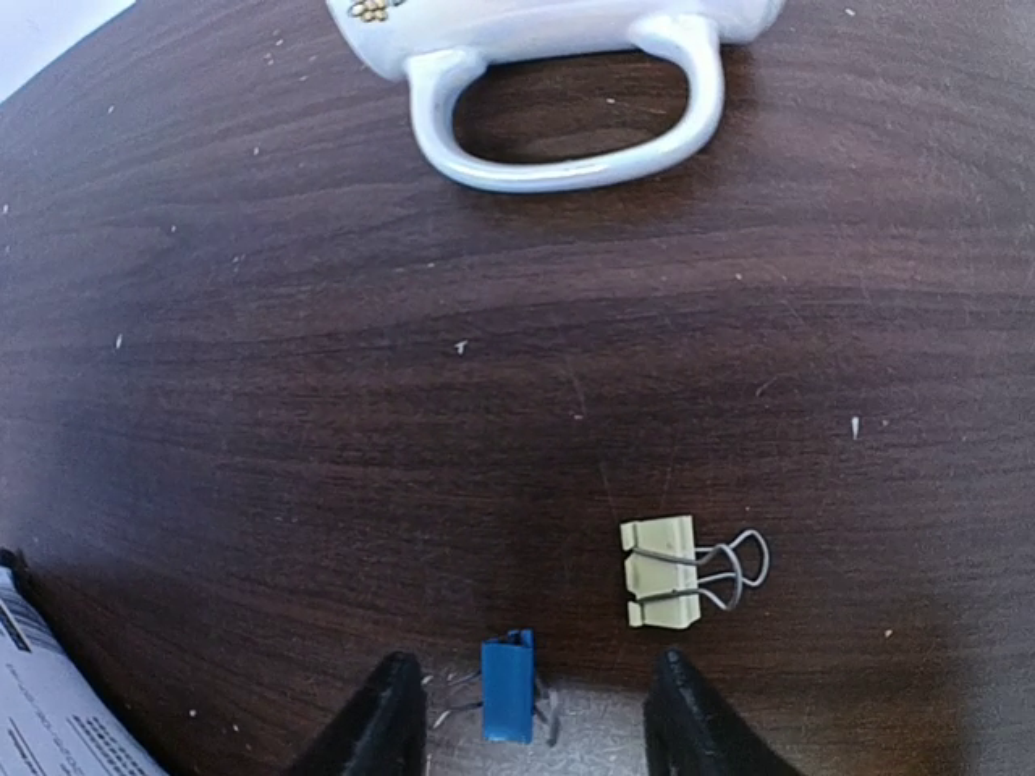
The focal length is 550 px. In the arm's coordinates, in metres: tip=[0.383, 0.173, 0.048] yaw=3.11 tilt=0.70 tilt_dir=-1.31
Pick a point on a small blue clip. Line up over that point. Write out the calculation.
Small blue clip: at (508, 658)
Going straight down, the gripper lands at: (569, 638)
Offset right in the image: about -0.011 m
Offset up in the image: about -0.001 m
Image right, in the arm's axes = (cos(yaw), sin(yaw)) = (cos(3.11), sin(3.11)) = (-1.000, 0.032)
Image up, in the arm's axes = (-sin(yaw), cos(yaw)) = (-0.032, -1.000)
Move = offset right * image right + offset up * image up = -0.011 * (-1.000, 0.032) + (-0.001) * (-0.032, -1.000) = (0.011, 0.001) m
Goal = tip + move = (0.383, 0.173) + (0.011, 0.001) = (0.394, 0.174) m
Length of the move = sqrt(0.011^2 + 0.001^2) = 0.011 m
Already lined up (within 0.02 m)? 0.011 < 0.02, so yes
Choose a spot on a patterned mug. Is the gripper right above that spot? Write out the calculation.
Patterned mug: at (437, 44)
Going straight down, the gripper lands at: (569, 638)
Offset right in the image: about -0.023 m
Offset up in the image: about 0.152 m
Image right, in the arm's axes = (cos(yaw), sin(yaw)) = (cos(3.11), sin(3.11)) = (-1.000, 0.032)
Image up, in the arm's axes = (-sin(yaw), cos(yaw)) = (-0.032, -1.000)
Move = offset right * image right + offset up * image up = -0.023 * (-1.000, 0.032) + 0.152 * (-0.032, -1.000) = (0.018, -0.153) m
Goal = tip + move = (0.383, 0.173) + (0.018, -0.153) = (0.401, 0.020) m
Length of the move = sqrt(0.018^2 + (-0.153)^2) = 0.154 m
Lined up (within 0.02 m)? 0.154 >= 0.02, so no
